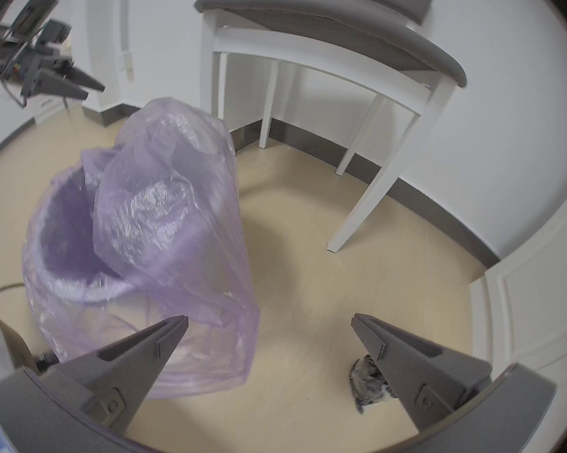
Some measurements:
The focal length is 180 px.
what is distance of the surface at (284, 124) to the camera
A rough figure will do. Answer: About 27 in.
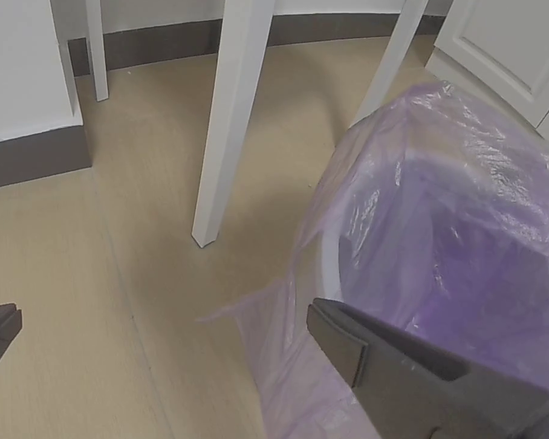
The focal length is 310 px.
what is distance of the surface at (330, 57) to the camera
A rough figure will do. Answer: About 34 in.
